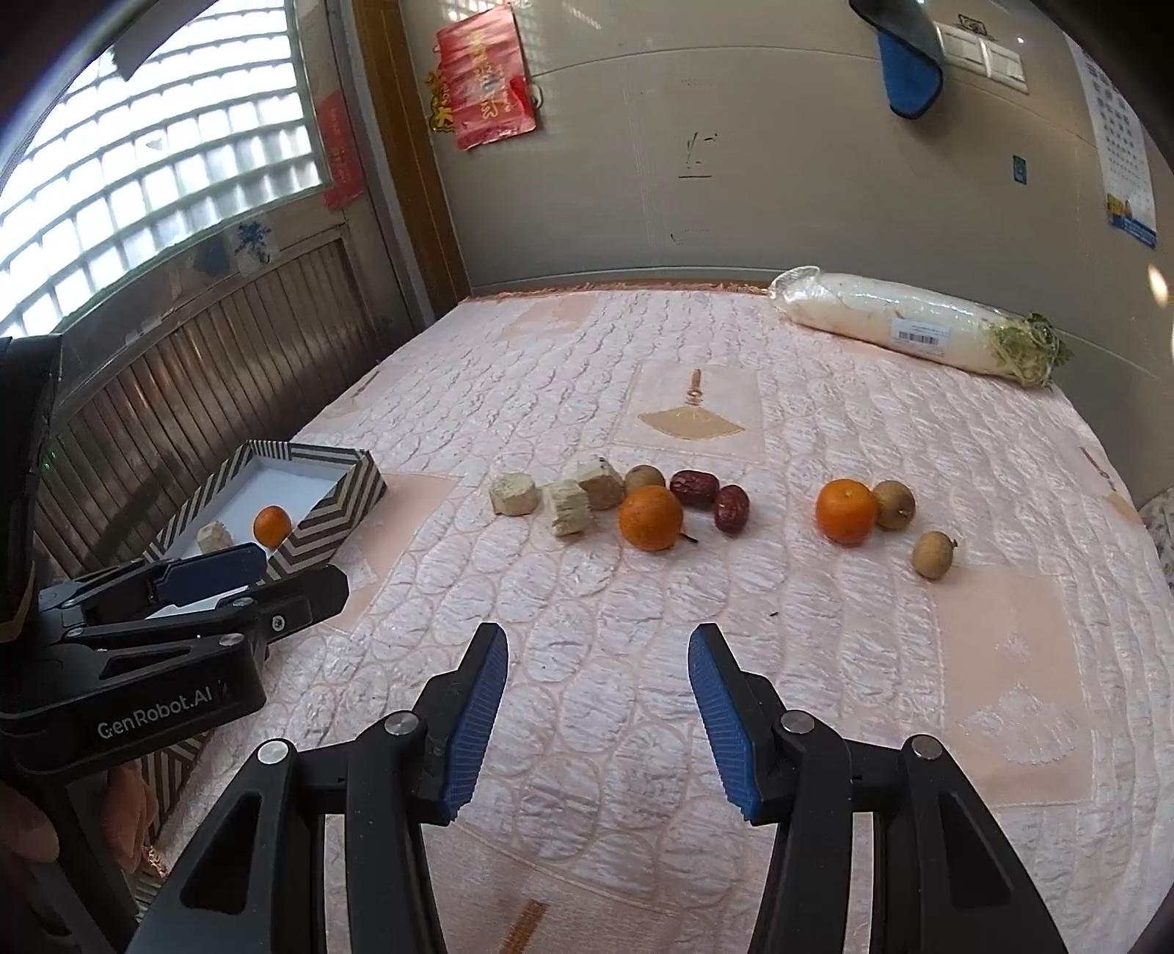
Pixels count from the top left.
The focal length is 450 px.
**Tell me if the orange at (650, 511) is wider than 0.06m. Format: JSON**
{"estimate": false}

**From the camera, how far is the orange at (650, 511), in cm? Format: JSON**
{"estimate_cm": 21.6}

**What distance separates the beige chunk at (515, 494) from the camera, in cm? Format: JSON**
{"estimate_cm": 26.1}

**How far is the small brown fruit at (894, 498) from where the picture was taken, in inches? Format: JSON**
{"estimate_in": 7.8}

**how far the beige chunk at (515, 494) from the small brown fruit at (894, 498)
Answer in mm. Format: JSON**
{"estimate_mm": 213}

